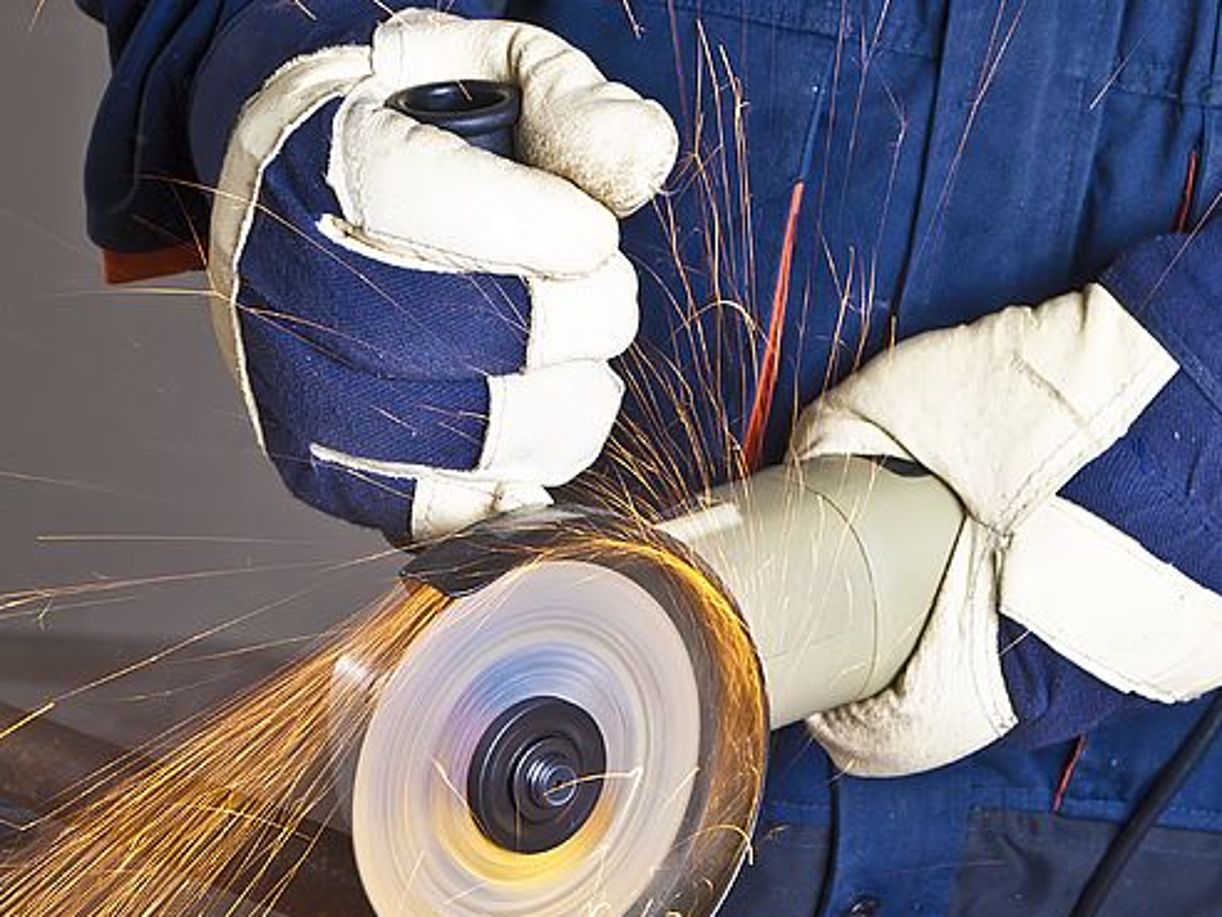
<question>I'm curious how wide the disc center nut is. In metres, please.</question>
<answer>0.044</answer>
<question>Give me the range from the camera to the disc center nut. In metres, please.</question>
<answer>0.959</answer>
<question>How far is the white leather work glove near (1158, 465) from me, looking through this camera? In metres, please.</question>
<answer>1.018</answer>
